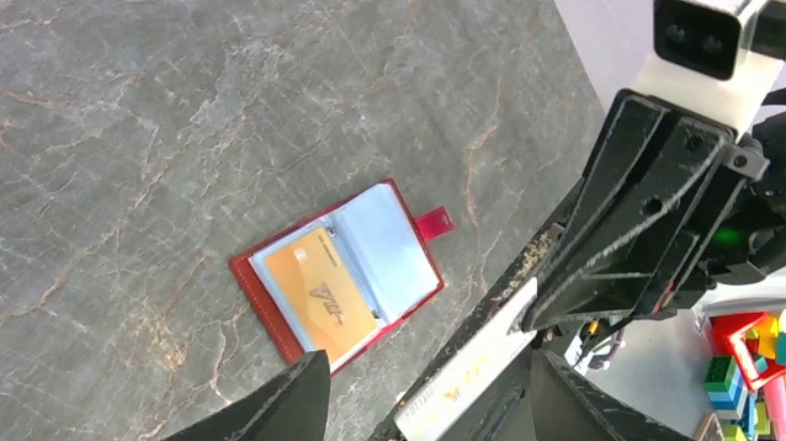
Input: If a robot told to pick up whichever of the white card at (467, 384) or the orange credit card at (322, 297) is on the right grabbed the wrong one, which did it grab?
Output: The orange credit card
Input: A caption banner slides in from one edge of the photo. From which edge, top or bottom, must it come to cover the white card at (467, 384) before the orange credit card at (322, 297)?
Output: Bottom
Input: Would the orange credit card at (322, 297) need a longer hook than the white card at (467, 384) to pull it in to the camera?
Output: Yes
